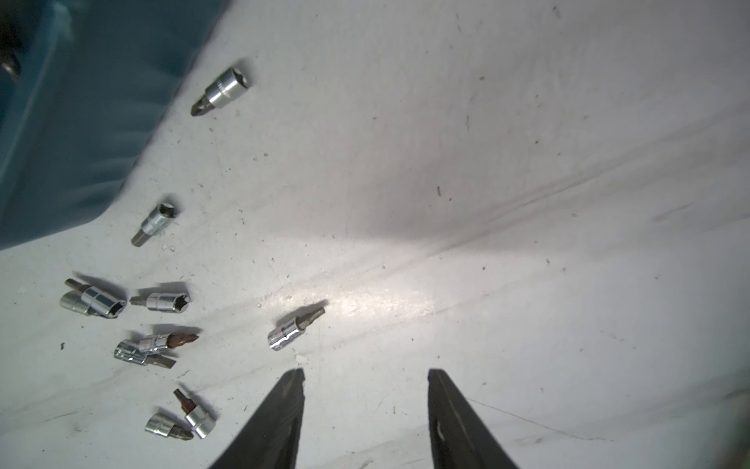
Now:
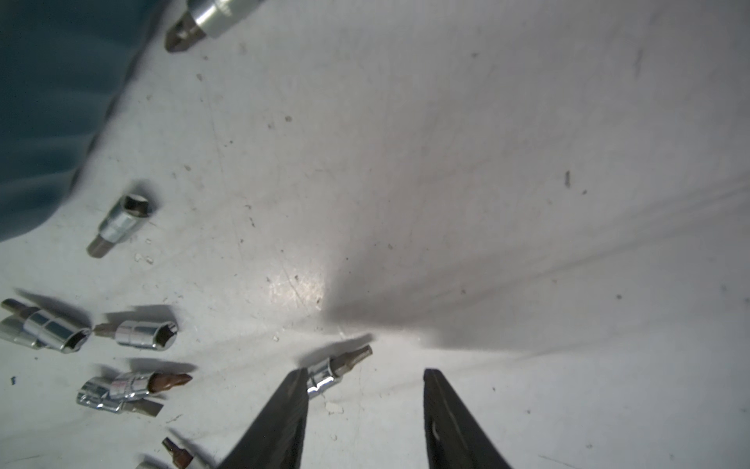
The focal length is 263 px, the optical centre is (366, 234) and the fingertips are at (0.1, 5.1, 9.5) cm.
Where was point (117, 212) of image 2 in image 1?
[155, 214]
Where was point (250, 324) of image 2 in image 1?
[241, 295]
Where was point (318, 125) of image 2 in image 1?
[284, 158]
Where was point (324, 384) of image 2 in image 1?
[292, 334]
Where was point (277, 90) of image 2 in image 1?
[259, 138]
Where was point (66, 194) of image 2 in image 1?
[115, 198]
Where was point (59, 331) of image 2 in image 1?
[105, 301]
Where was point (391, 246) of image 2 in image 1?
[334, 236]
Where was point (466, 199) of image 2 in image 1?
[379, 204]
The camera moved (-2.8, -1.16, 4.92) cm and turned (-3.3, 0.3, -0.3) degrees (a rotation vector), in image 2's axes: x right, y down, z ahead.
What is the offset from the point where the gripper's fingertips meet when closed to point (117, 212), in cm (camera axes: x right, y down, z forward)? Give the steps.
Same point in image 1: (155, 214)
Lens distortion: small
Without the rotation = (155, 214) rotated by (3.3, -0.3, 0.3) degrees = (152, 197)
Disparity in x = 152 - 117 = 35 px
Pixels from centre = 152 - 366 = -214 px
Depth = (focal length * move right - pixels from centre * move ahead) / disparity = (263 * (-2.8) - (-214) * 4.92) / 35 = (-736.4 - (-1052.88)) / 35 = 316.48 / 35 = 9.0 cm
Right of the camera = (x - centre x) * depth / focal length = (117 - 366) * 9.0 / 263 = -8.5 cm
Down from the camera = (y - centre y) * depth / focal length = (212 - 234) * 9.0 / 263 = -0.8 cm
From the fingertips = (right, down, depth) - fingertips = (-8.5, -0.8, 9.0) - (0.1, 5.1, 9.5) = (-8.6, -5.9, -0.5) cm
Is that point where the fingertips would close? no
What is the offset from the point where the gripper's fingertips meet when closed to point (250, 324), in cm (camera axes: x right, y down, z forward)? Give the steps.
Same point in image 1: (241, 295)
Lens distortion: small
Without the rotation = (241, 295) rotated by (3.3, -0.3, 0.3) degrees = (240, 279)
Disparity in y = 279 - 324 = -45 px
Pixels from centre = 279 - 234 = 45 px
Depth = (focal length * move down - pixels from centre * move ahead) / disparity = (263 * (-1.16) - 45 * 4.92) / (-45) = (-305.08 - 221.4) / (-45) = -526.48 / (-45) = 11.7 cm
Right of the camera ≈ -5.2 cm
Down from the camera ≈ 3.8 cm
From the fingertips = (right, down, depth) - fingertips = (-5.2, 3.8, 11.7) - (0.1, 5.1, 9.5) = (-5.3, -1.3, 2.2) cm
Is that point where the fingertips would close? no
